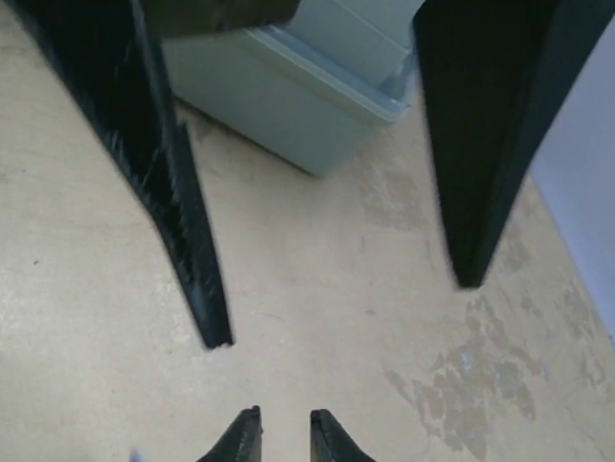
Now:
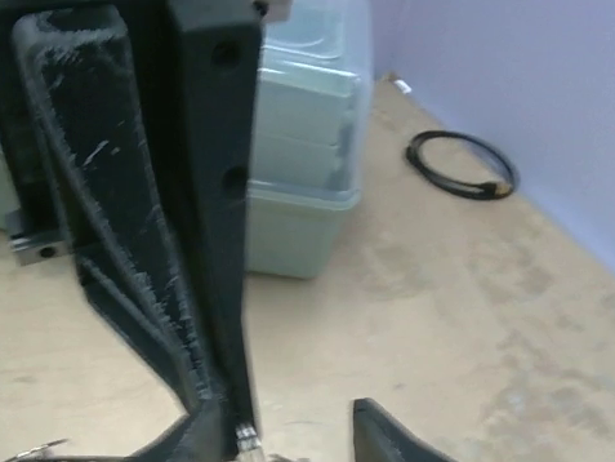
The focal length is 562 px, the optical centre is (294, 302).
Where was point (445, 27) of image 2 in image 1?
out of view
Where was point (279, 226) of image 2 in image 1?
[315, 111]
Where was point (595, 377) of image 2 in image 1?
[536, 361]
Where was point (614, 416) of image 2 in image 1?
[540, 400]
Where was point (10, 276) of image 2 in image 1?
[1, 53]
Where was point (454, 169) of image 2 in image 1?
hidden
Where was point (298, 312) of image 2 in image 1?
[297, 206]
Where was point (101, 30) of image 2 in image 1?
moved
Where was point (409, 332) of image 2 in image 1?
[393, 263]
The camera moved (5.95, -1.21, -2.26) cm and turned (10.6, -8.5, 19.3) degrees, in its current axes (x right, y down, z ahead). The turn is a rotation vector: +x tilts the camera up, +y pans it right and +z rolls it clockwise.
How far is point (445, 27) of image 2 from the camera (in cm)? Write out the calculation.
Match in image 1: out of view, so can't triangulate
Estimated depth ≈ 79.9 cm
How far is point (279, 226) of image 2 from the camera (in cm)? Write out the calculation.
Match in image 1: (315, 111)
Lens distortion: small
With the camera's turn undone = (315, 111) rotated by (-10.6, 8.5, -19.3) degrees = (350, 208)
Parallax in x = 350 − 279 = 71 px
Pixels from centre = 350 − 294 = 56 px
Depth = (focal length × move right − pixels from centre × move ahead) ÷ parallax = (562 × 5.95 − 56 × (-2.26)) ÷ 71 = (3343.9 − (-126.56)) ÷ 71 = 3470.46 ÷ 71 = 48.9 cm
